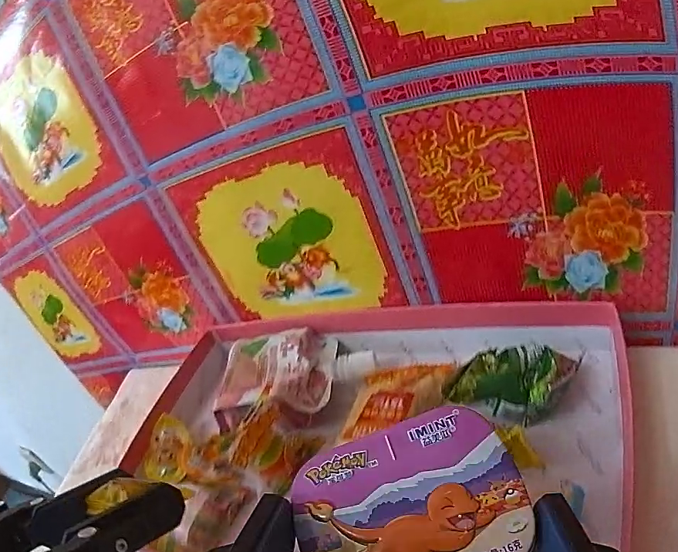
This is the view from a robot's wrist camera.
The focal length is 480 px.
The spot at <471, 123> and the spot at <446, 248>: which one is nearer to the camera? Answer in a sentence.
Of the spot at <471, 123> and the spot at <446, 248>, the camera is closer to the spot at <471, 123>.
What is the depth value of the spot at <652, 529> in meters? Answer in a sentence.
The scene depth at the spot at <652, 529> is 0.140 m.
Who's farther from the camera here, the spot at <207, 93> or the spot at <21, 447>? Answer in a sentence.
Between the spot at <207, 93> and the spot at <21, 447>, the more distant from the lens is the spot at <21, 447>.
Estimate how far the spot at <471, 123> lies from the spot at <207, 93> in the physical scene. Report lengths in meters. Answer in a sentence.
The distance separating the spot at <207, 93> and the spot at <471, 123> is roughly 0.132 m.
